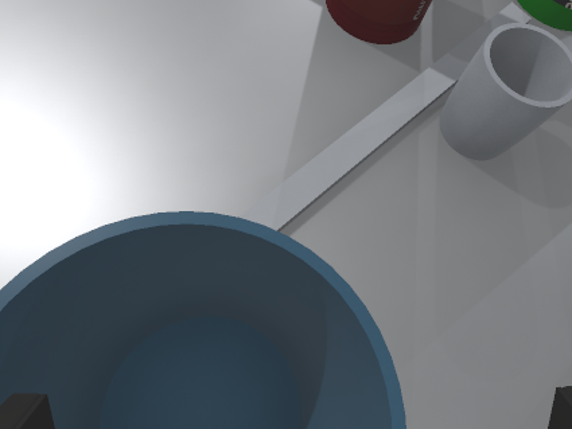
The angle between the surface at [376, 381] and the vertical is 0 deg.
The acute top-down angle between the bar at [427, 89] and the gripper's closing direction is 43 deg.
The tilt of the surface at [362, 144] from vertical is 90 deg.
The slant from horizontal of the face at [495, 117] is 89 deg.
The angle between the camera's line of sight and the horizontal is 67 deg.
